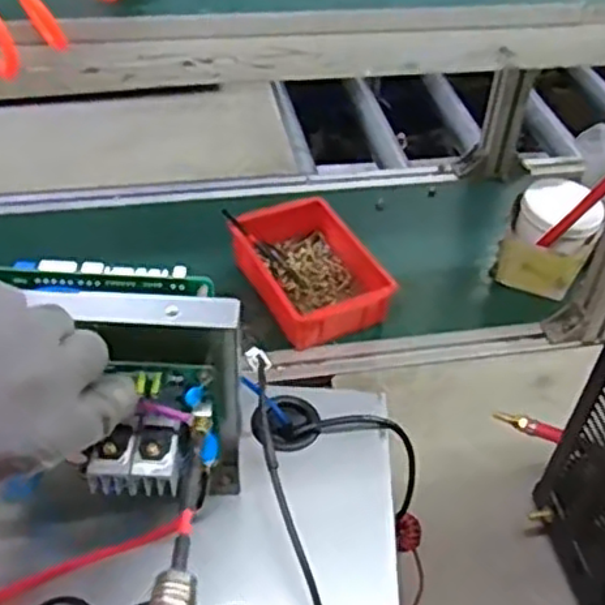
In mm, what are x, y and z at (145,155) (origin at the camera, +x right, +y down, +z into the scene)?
(-239, -224, 1197)

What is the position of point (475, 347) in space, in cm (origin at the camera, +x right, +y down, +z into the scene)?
(20.3, 5.3, 91.6)

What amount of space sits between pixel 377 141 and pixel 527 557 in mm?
753

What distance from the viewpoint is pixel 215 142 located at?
1207mm

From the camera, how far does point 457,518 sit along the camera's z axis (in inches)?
28.65

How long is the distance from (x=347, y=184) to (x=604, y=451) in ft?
1.883

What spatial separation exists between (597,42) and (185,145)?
68.2 centimetres

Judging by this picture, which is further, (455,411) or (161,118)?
(161,118)

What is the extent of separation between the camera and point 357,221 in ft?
3.589

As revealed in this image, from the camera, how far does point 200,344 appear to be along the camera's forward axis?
1.284 ft

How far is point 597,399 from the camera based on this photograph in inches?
25.92

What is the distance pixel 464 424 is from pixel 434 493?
10.2 centimetres

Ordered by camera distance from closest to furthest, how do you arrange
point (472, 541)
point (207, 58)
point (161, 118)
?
1. point (207, 58)
2. point (472, 541)
3. point (161, 118)

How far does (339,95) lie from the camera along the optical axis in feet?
5.800

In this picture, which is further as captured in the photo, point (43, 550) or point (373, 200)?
point (373, 200)

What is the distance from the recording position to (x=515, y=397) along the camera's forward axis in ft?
2.827

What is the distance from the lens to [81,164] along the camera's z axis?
3.897ft

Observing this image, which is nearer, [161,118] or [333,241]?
[333,241]

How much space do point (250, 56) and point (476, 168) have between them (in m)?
0.581

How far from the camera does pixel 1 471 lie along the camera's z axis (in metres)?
0.291

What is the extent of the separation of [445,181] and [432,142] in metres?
0.690

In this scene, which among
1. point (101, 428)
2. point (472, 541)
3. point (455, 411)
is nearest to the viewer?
point (101, 428)

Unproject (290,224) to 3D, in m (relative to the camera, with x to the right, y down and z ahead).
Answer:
(-0.016, -0.100, 1.014)
